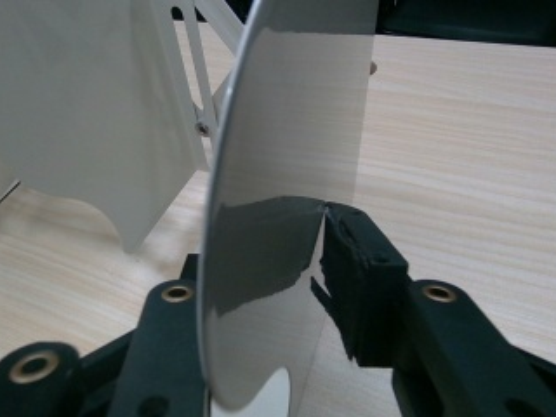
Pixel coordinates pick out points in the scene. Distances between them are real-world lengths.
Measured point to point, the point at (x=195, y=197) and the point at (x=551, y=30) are 39.1 inches apart.
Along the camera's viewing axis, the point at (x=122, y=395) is 1.9 inches out.
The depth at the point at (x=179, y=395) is 1.9 inches.
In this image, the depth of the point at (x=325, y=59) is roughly 3.1 inches.
